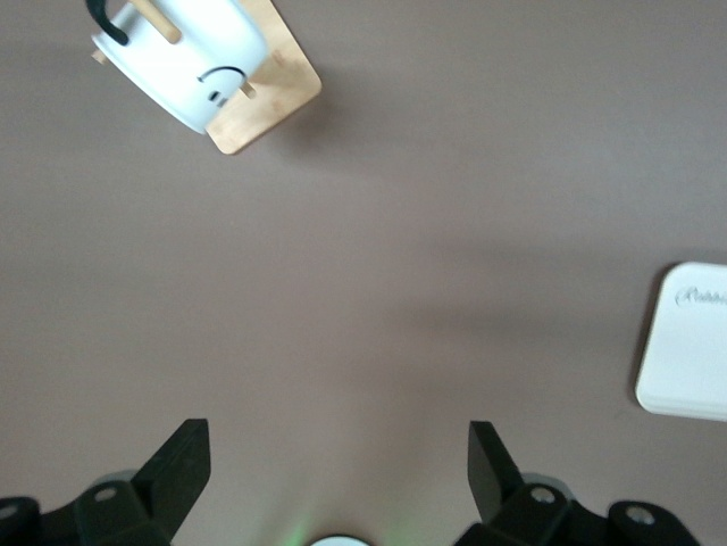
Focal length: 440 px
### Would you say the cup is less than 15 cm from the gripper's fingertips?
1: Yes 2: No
2

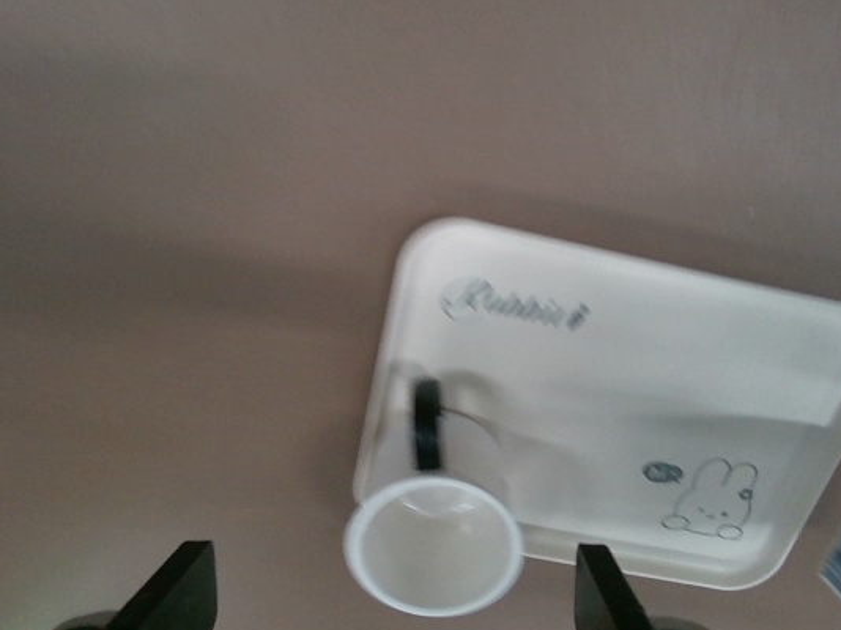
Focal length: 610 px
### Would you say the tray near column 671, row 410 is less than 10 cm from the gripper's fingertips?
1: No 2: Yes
1

